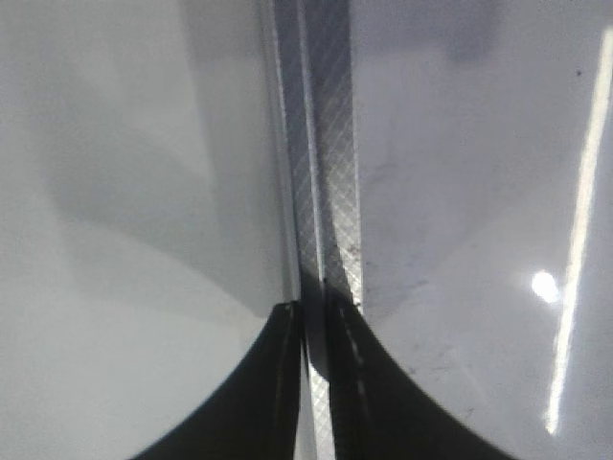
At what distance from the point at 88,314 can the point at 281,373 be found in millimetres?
55

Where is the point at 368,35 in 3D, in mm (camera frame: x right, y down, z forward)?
(13, -36, 96)

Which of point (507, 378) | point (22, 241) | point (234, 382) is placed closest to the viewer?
point (234, 382)

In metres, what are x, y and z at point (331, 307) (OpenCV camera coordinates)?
(0.006, 0.022, 0.114)

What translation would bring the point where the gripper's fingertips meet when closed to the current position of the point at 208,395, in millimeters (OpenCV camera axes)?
(-29, 14, 9)

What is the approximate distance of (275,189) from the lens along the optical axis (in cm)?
10.8

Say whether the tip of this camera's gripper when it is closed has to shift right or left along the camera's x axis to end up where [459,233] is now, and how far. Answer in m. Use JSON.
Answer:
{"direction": "right", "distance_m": 0.036}

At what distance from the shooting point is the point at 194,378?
126mm

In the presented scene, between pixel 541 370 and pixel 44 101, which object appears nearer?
pixel 44 101

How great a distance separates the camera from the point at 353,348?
0.305ft

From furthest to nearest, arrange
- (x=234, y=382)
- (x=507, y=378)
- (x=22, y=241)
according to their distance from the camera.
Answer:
1. (x=507, y=378)
2. (x=22, y=241)
3. (x=234, y=382)

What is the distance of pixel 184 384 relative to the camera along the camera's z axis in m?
0.126

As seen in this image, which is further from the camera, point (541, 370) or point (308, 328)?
point (541, 370)

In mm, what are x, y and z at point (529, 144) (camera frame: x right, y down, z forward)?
(52, -17, 112)

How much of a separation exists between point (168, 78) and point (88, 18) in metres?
0.017

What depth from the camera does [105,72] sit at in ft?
0.303

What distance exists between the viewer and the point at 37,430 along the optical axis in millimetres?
121

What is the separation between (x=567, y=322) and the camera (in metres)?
0.138

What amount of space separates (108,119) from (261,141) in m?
0.031

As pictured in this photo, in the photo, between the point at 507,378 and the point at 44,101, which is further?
the point at 507,378

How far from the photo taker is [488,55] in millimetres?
102

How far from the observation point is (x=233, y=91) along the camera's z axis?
99mm

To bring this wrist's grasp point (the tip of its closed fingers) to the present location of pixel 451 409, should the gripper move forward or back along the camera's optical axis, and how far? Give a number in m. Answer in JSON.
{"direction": "forward", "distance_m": 0.023}

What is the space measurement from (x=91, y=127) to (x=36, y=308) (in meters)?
0.045

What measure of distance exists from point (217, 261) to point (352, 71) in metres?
0.054

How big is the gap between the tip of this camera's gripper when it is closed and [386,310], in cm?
2.1

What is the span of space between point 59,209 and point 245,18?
0.055 metres
